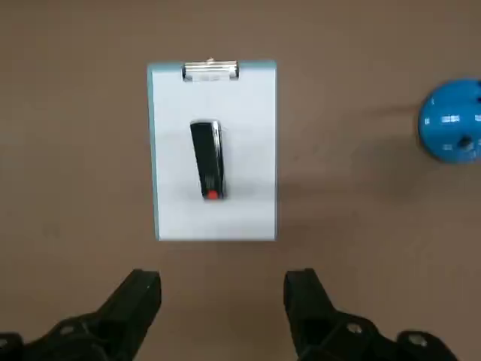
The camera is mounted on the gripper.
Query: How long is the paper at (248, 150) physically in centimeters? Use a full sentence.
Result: Lengthwise, the paper at (248, 150) comes in at around 31.1 cm.
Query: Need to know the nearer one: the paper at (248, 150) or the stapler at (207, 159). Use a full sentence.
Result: Of the paper at (248, 150) and the stapler at (207, 159), the one in front from the camera's view is the stapler.
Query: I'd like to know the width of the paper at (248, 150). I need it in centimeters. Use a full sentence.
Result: The real width of the paper at (248, 150) is roughly 22.0 cm.
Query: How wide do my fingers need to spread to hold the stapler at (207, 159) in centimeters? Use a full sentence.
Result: For the stapler at (207, 159), the width is 3.9 cm.
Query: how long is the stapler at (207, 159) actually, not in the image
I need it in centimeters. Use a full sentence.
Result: The overall length of the stapler at (207, 159) works out to 12.3 cm.
